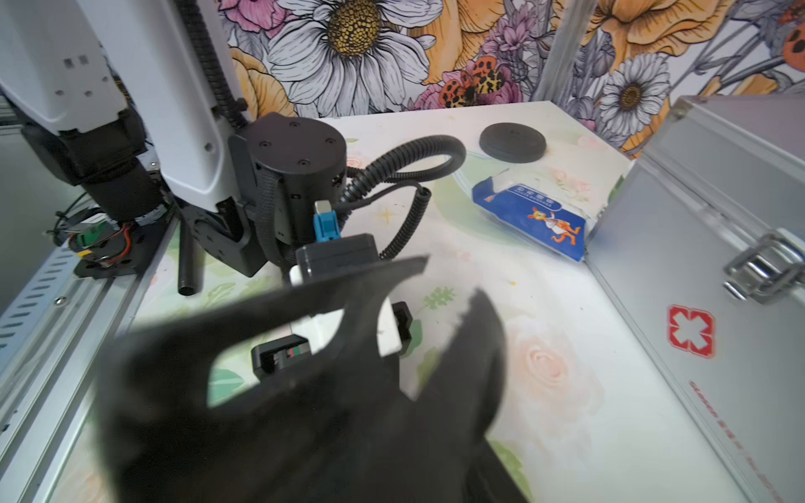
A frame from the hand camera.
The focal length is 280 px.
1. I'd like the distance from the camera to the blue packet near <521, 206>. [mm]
340
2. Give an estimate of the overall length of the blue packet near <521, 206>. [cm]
13.6
